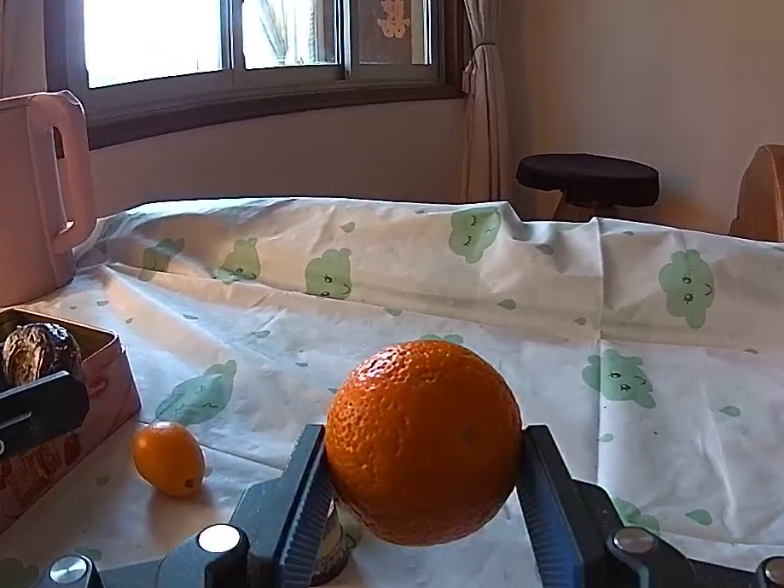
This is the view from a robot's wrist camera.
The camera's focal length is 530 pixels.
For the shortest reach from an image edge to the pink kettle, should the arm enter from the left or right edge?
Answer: left
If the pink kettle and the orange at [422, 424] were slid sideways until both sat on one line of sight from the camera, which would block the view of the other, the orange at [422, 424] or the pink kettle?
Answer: the orange
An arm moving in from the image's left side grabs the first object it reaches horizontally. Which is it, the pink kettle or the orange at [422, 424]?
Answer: the pink kettle
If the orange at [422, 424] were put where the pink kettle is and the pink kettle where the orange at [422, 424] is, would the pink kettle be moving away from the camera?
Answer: no
